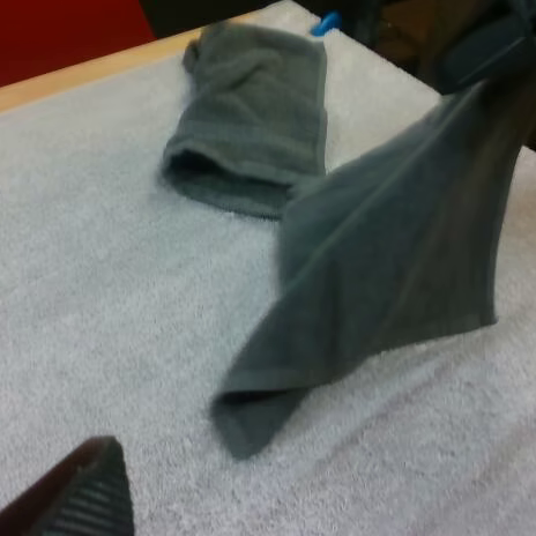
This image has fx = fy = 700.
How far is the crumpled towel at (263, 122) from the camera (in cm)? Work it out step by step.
Actual span ≈ 13.1 cm
Opposite edges: (187, 107), (326, 135)
Span in pixels = √((326 - 187)² + (135 - 107)²) = 142 px
Depth = focal length × actual span / span in pixels = 700 × 13.1 / 142 = 64.6 cm
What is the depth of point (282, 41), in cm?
75.2
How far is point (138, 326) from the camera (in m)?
0.487
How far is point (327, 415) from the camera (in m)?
0.456
